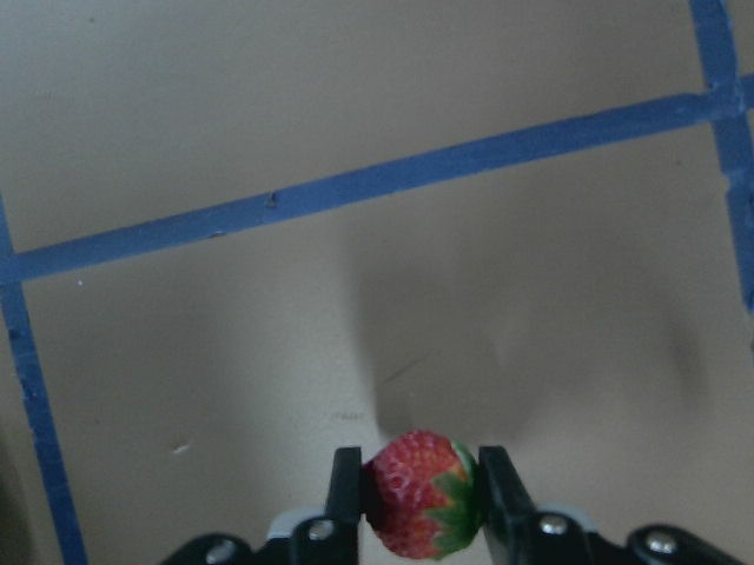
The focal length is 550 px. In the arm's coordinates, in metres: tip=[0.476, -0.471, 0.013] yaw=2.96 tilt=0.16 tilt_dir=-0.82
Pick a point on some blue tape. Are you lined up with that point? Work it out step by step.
Blue tape: at (12, 293)
Where the gripper would land: (420, 481)
Gap right in the picture ≈ -0.142 m
Gap up in the picture ≈ 0.058 m
Picture right, in the arm's axes = (cos(yaw), sin(yaw)) = (cos(2.96), sin(2.96)) = (-0.984, 0.181)
Picture up, in the arm's axes = (-sin(yaw), cos(yaw)) = (-0.181, -0.984)
Move = gap right × picture right + gap up × picture up = -0.142 × (-0.984, 0.181) + 0.058 × (-0.181, -0.984) = (0.129, -0.083) m
Target = tip + move = (0.476, -0.471) + (0.129, -0.083) = (0.605, -0.554) m
Distance to move = √(0.129² + (-0.083)²) = 0.153 m
Lined up (within 0.02 m)? 0.153 ≥ 0.02, so no
